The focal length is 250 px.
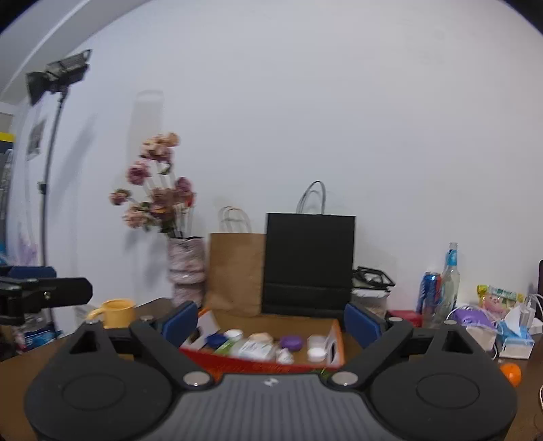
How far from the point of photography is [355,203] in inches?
29.41

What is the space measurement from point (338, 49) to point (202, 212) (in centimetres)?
80.9

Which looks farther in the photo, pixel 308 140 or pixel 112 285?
pixel 112 285

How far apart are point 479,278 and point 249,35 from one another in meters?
1.291

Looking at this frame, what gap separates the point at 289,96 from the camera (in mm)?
771

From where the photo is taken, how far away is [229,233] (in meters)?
0.810

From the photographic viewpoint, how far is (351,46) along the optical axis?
696 millimetres

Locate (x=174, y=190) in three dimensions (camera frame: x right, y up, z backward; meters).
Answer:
(-0.289, 0.159, -0.694)

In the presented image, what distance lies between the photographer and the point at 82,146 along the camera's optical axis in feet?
3.450

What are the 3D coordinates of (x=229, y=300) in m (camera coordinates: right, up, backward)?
(-0.136, -0.178, -0.785)

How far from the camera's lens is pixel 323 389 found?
2.05 inches

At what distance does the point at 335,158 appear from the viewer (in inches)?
29.59

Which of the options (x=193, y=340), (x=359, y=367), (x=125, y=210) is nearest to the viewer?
(x=359, y=367)

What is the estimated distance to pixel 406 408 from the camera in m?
0.041

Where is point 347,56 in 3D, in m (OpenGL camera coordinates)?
(0.277, 0.692, -0.705)

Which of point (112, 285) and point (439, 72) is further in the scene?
point (112, 285)

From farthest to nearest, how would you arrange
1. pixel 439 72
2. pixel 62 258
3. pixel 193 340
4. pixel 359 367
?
pixel 62 258 > pixel 439 72 > pixel 193 340 > pixel 359 367

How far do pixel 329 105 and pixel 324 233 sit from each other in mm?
446

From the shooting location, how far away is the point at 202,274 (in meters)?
0.821

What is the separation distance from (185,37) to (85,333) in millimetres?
1347

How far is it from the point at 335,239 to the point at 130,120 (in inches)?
41.48

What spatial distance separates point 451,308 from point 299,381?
77.0cm

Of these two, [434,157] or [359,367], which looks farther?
[434,157]
